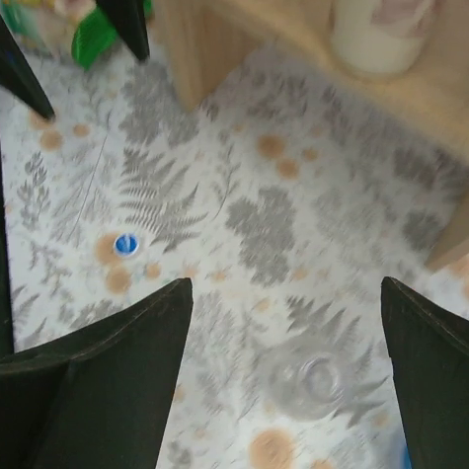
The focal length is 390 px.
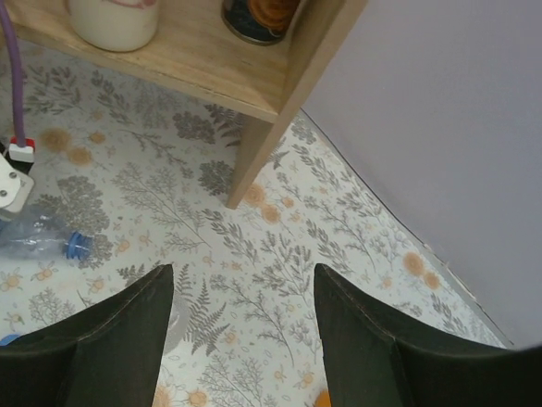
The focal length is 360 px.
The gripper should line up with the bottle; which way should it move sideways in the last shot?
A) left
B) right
A
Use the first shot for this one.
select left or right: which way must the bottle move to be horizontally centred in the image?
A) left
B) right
A
